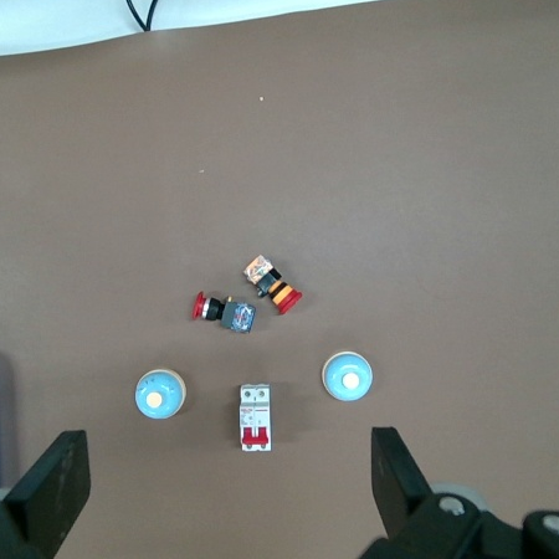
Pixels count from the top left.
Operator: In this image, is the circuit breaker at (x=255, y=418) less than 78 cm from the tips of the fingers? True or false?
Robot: True.
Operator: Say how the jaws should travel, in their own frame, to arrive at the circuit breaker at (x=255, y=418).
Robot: Right 0.7 cm, then down 17.1 cm, then forward 39.0 cm.
